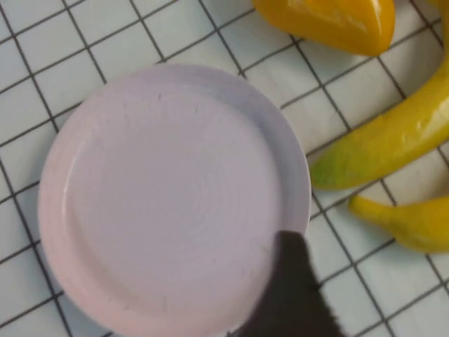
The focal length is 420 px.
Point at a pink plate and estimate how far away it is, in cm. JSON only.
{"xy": [175, 175], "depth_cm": 30.9}
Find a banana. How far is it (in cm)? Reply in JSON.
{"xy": [401, 135], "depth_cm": 27.1}
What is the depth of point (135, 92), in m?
0.32
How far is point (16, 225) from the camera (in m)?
0.31
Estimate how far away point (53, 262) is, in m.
0.28
